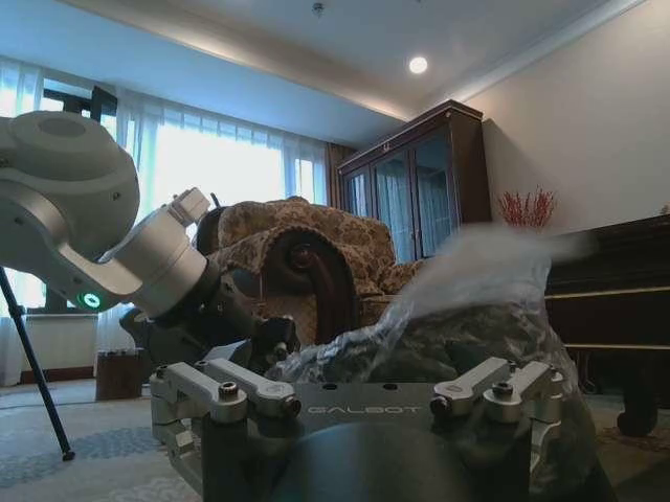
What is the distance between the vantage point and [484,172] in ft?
11.042

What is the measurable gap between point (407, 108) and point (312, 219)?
2533 mm

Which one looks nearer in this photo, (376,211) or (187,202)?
(187,202)

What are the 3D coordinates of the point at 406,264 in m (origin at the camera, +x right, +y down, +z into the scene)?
(0.388, 0.051, 2.074)

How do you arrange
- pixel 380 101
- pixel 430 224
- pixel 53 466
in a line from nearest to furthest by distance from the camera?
pixel 53 466 → pixel 430 224 → pixel 380 101

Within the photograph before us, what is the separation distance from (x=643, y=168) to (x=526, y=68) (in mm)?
1228

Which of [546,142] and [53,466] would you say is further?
[546,142]

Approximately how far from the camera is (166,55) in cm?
297.0

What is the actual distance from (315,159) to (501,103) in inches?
78.06

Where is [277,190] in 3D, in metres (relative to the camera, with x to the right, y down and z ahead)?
(-0.535, -0.651, 4.227)

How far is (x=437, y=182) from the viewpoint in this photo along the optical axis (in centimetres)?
336.8

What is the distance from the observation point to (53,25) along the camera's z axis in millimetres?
2652

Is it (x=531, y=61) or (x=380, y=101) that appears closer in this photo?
(x=531, y=61)

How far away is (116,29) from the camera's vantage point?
2685 millimetres

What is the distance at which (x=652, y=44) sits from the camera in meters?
2.494

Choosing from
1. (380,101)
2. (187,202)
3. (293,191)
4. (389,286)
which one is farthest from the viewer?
(293,191)

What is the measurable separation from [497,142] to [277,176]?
212.3 centimetres

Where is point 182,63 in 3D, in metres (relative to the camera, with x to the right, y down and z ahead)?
(-1.106, -1.436, 3.057)

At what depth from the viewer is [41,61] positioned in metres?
3.030

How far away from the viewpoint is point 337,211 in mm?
2164

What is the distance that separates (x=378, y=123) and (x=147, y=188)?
7.379 ft

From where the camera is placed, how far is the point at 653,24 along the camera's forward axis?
2.497m

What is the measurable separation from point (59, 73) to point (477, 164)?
340.0cm
